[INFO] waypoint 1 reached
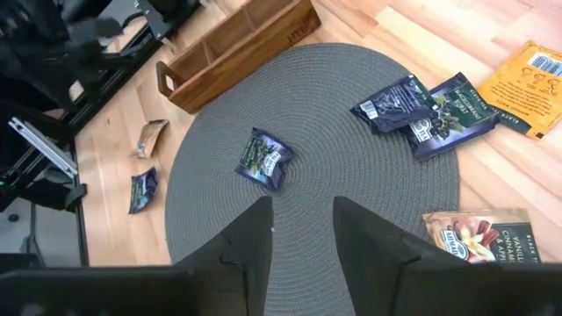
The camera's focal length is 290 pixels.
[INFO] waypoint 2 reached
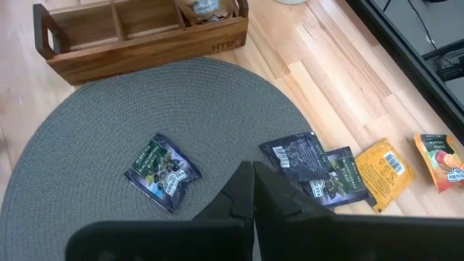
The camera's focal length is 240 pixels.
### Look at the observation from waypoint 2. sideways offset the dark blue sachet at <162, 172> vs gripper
Left 8.7 cm

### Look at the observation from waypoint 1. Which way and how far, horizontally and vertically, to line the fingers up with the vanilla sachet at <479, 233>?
Right 15.4 cm, down 8.2 cm

